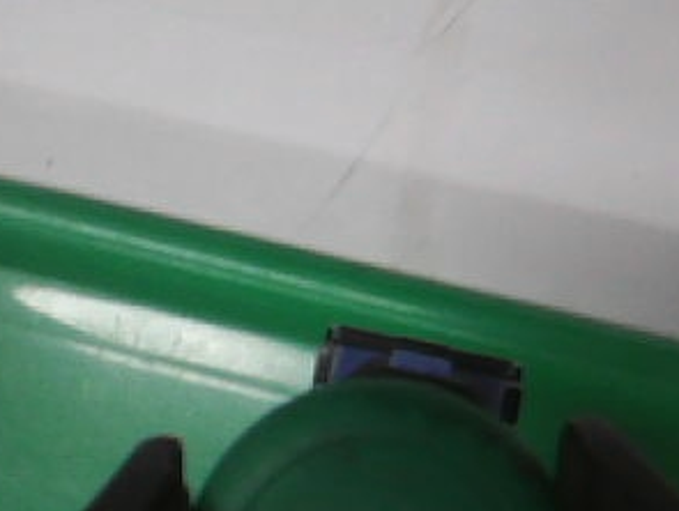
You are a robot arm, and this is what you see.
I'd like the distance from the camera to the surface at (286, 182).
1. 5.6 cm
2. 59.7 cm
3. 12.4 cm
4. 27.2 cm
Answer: 4. 27.2 cm
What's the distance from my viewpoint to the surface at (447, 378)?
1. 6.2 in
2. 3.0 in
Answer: 1. 6.2 in
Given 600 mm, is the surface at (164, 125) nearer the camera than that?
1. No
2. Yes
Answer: 2. Yes
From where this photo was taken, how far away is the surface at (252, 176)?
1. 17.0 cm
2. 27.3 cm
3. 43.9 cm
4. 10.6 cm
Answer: 2. 27.3 cm
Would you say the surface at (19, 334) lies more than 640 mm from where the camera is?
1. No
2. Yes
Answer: 1. No
